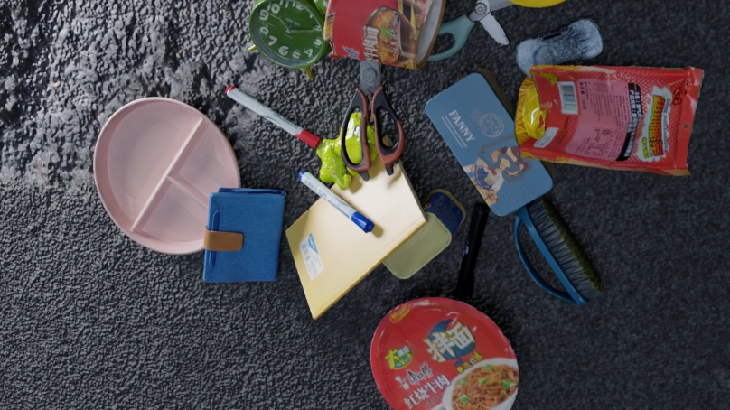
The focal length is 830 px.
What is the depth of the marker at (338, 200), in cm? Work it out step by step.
Edges: (299, 172), (372, 230)
Real span parallel to the image plane ≈ 12.1 cm
Apparent span = √((372 - 299)² + (230 - 172)²) = 93 px
Distance from the camera = focal length × real span / apparent span = 830 × 12.1 / 93 = 108.0 cm
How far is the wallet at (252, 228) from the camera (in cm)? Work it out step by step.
Edges: (244, 188), (244, 282)
Real span parallel to the image plane ≈ 12.8 cm
Apparent span = 282 - 188 = 94 px
Distance from the camera = focal length × real span / apparent span = 830 × 12.8 / 94 = 113.0 cm
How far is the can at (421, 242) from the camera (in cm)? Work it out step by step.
Edges: (453, 195), (397, 278)
Real span parallel to the image plane ≈ 12.6 cm
Apparent span = √((453 - 397)² + (278 - 195)²) = 100 px
Distance from the camera = focal length × real span / apparent span = 830 × 12.6 / 100 = 104.6 cm
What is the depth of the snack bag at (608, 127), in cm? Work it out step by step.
Edges: (517, 104), (694, 122)
Real span parallel to the image plane ≈ 20.1 cm
Apparent span = √((694 - 517)² + (122 - 104)²) = 178 px
Distance from the camera = focal length × real span / apparent span = 830 × 20.1 / 178 = 93.7 cm
